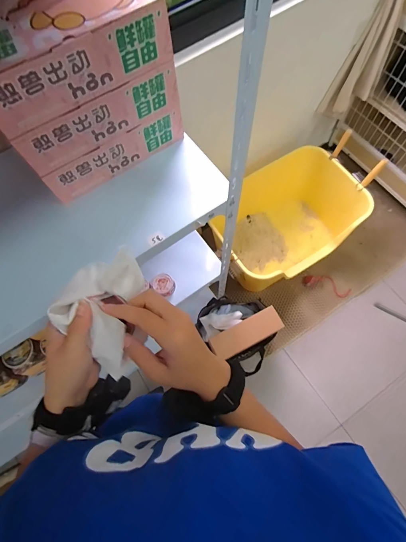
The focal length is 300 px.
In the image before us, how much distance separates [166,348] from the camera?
296 millimetres

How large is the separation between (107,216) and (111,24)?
1.051 feet

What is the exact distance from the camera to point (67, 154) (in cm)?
48.7

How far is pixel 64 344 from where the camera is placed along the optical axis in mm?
308

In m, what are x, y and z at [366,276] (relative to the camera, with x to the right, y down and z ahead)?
(0.819, 0.029, 1.483)

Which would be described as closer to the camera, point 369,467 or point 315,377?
point 369,467

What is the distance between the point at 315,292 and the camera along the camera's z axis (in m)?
1.391

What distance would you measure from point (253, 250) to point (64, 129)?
3.634 feet

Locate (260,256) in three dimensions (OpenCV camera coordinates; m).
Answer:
(0.281, -0.069, 1.455)

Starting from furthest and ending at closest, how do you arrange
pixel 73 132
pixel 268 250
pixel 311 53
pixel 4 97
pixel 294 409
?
1. pixel 268 250
2. pixel 294 409
3. pixel 311 53
4. pixel 73 132
5. pixel 4 97

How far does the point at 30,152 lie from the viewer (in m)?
0.448

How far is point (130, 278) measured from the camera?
1.102 ft

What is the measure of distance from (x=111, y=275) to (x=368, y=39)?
1.347 metres

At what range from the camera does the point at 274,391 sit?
1.311m

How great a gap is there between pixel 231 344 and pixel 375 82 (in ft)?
3.808

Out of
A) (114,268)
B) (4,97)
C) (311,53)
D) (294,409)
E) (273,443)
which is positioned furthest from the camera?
(294,409)

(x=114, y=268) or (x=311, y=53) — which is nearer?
(x=114, y=268)

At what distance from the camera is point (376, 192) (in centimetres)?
149.0

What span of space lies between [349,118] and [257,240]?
2.412 ft

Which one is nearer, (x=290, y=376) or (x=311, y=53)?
(x=311, y=53)

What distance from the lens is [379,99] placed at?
49.90 inches

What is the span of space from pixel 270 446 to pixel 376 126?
1.542 metres

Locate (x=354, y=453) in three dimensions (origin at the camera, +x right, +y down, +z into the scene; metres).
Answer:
(0.149, 0.180, 0.292)
